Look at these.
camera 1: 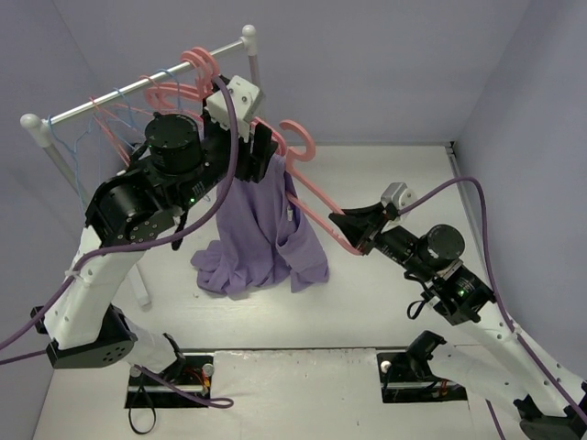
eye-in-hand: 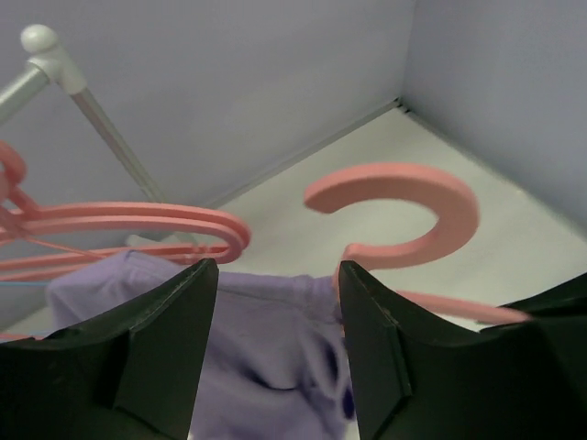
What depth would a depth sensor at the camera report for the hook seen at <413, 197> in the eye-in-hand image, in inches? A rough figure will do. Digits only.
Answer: 6
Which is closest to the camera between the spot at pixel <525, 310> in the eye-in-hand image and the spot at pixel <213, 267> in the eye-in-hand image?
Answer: spot at pixel <213, 267> in the eye-in-hand image
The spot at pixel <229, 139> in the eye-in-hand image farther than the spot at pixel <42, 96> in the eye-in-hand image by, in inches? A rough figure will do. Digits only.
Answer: 10
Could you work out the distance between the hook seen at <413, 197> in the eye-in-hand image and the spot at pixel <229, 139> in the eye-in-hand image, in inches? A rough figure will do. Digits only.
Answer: 26
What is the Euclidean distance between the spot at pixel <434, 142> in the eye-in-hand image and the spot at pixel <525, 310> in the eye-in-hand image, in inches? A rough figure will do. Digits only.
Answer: 28
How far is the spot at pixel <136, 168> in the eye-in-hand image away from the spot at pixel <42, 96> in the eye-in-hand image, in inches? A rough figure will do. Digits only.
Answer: 8
